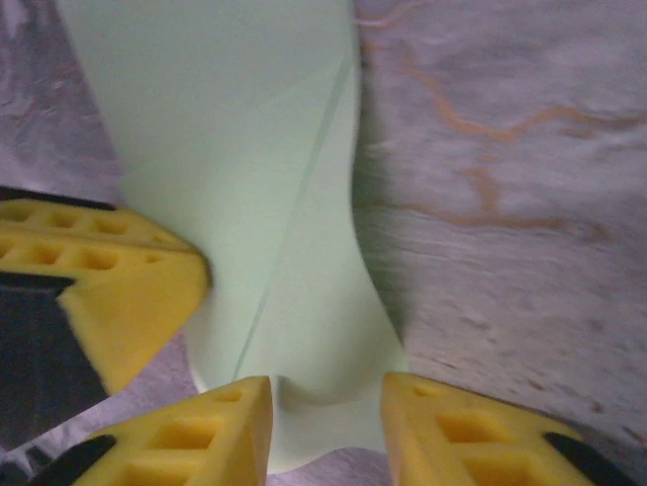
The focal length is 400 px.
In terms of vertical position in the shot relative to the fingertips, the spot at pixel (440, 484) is further down.
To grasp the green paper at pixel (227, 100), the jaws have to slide left.
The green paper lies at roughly 4 inches from the camera.
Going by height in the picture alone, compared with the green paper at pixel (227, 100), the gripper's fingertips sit lower.
